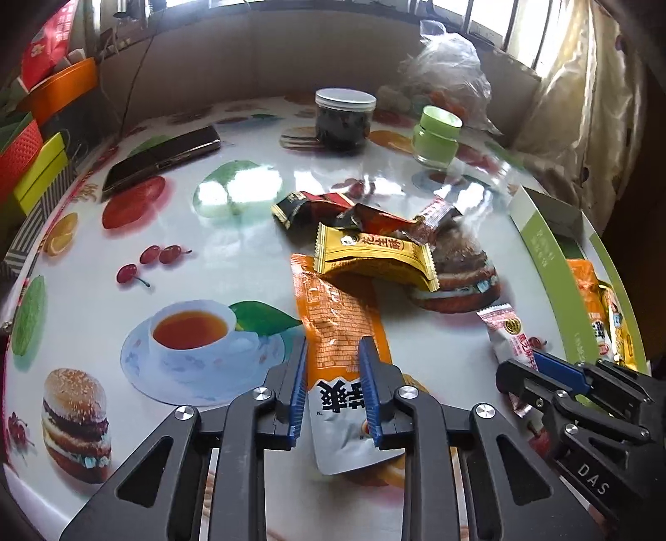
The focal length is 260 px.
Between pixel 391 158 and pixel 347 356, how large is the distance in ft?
0.772

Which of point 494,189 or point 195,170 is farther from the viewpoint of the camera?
point 494,189

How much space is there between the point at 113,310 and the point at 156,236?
71 millimetres

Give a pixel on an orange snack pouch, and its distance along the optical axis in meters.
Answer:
[339,328], 0.132 meters

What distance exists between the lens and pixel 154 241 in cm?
17.1

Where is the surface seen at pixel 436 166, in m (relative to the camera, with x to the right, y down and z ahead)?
(0.125, -0.134, 0.264)

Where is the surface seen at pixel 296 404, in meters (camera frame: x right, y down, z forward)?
(-0.011, 0.041, 0.076)

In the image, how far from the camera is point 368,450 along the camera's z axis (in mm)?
95

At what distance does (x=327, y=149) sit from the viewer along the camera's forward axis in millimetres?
263

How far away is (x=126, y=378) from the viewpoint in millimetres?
111

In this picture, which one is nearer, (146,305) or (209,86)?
(146,305)

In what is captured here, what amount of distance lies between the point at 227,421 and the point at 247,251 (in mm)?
129

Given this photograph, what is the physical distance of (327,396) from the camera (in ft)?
0.357

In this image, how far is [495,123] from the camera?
0.499m

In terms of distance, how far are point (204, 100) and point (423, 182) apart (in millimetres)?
451

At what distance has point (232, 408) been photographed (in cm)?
6.8

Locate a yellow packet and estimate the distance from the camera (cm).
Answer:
(374, 259), 15.0 cm

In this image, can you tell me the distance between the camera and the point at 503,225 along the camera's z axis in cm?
21.9

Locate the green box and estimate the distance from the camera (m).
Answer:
[537,232], 0.185 m

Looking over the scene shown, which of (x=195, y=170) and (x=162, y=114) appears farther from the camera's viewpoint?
(x=162, y=114)

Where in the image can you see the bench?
(104,316)

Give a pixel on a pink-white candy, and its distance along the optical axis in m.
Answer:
(505,337), 0.126 m
